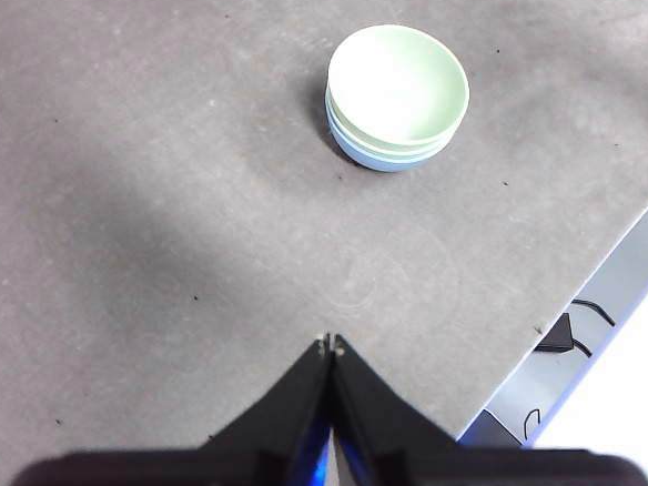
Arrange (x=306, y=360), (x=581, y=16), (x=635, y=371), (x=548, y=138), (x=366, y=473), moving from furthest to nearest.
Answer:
(x=581, y=16), (x=548, y=138), (x=635, y=371), (x=306, y=360), (x=366, y=473)

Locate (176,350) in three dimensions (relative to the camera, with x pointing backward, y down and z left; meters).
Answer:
(-0.452, 0.096, 0.131)

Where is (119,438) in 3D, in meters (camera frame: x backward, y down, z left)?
(-0.419, 0.163, 0.170)

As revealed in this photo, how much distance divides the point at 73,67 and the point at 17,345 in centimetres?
30.5

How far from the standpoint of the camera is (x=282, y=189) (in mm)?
527

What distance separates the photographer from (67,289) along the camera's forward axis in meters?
0.46

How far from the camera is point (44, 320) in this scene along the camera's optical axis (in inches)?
17.72

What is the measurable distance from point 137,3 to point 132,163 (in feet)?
0.72

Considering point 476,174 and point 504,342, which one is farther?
point 476,174

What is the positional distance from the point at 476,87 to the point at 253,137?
27.8cm

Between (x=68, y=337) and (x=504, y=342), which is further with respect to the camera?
(x=504, y=342)

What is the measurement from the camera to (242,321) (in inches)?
18.44

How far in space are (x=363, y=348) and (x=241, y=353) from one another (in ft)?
0.37

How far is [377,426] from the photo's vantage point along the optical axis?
8.4 cm

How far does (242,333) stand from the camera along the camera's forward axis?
464mm

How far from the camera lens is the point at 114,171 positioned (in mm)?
515

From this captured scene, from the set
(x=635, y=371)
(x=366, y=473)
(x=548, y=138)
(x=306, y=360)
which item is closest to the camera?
(x=366, y=473)

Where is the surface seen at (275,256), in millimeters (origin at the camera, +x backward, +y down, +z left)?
(-496, 14, 48)

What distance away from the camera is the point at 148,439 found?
1.382ft

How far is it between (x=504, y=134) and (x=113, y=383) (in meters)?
0.49

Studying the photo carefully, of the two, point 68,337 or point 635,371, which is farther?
point 635,371

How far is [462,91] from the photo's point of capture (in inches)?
19.93

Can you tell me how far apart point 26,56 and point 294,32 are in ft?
0.98
